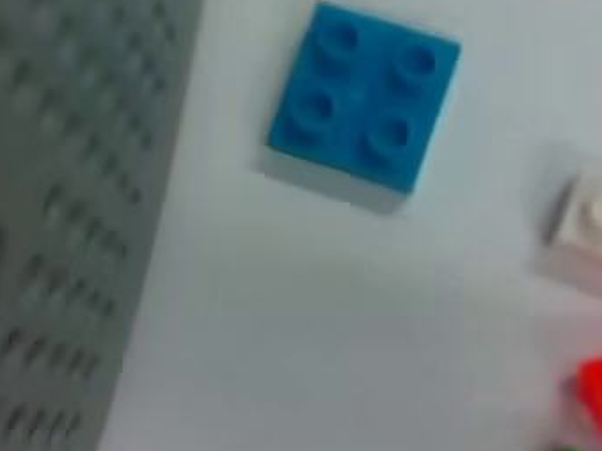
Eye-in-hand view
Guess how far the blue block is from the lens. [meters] 0.22
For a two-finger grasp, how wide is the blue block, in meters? 0.03
